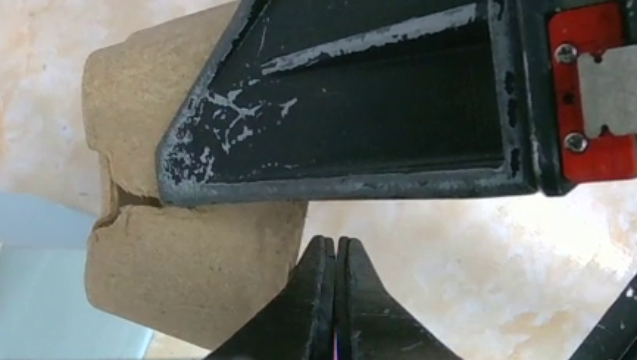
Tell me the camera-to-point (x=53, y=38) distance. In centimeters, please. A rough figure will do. I'd say 52cm.
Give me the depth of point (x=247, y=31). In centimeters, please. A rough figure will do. 12cm, roughly.
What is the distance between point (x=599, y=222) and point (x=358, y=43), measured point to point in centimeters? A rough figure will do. It comes to 43cm.
